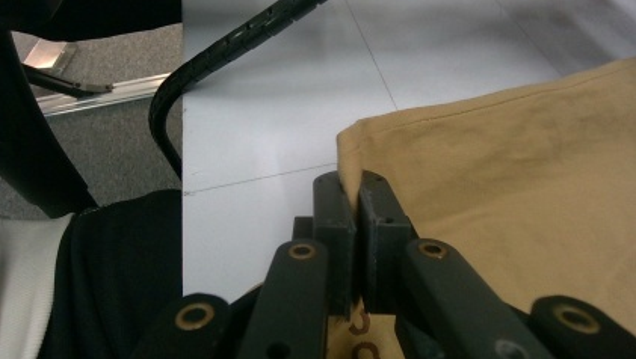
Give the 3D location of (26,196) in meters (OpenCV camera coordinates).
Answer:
(-0.276, 0.016, 0.307)

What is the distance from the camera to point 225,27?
0.665 ft

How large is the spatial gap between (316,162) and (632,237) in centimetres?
11.8

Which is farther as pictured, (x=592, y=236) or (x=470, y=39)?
(x=470, y=39)

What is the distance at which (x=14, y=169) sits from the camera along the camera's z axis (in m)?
0.282

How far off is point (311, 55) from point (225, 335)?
167mm

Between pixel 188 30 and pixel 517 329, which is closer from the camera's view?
pixel 517 329

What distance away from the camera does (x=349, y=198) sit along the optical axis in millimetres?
97

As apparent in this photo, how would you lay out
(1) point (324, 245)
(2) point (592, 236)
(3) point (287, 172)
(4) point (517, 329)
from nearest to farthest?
(4) point (517, 329)
(1) point (324, 245)
(2) point (592, 236)
(3) point (287, 172)

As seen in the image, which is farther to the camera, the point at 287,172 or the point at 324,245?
the point at 287,172

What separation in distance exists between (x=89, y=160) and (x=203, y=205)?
39.01 inches

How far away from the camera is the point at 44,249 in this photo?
0.219 m

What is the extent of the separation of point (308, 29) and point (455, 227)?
148 millimetres

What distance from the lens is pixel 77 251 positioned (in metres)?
0.210

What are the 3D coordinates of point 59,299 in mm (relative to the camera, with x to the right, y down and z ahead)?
(-152, 71, 191)

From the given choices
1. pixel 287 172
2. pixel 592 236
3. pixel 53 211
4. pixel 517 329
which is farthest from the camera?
pixel 53 211

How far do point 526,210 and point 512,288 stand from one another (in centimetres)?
3.8

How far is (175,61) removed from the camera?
1.129m

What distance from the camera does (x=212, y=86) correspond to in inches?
7.00

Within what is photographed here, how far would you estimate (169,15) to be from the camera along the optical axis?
96.7 centimetres

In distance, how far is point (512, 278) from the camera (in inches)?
4.00

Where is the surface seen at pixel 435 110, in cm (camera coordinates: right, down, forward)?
(5.5, -3.2, 15.2)

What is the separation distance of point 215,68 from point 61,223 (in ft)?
0.620
